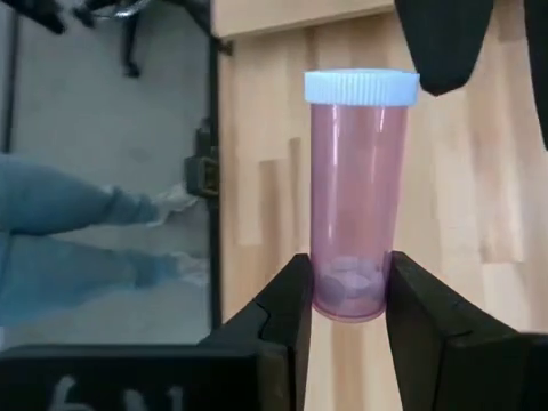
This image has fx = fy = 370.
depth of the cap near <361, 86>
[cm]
7.8 cm

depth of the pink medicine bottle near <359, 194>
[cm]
8.7 cm

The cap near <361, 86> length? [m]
0.026 m

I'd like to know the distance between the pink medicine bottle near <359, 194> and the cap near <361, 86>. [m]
0.024 m

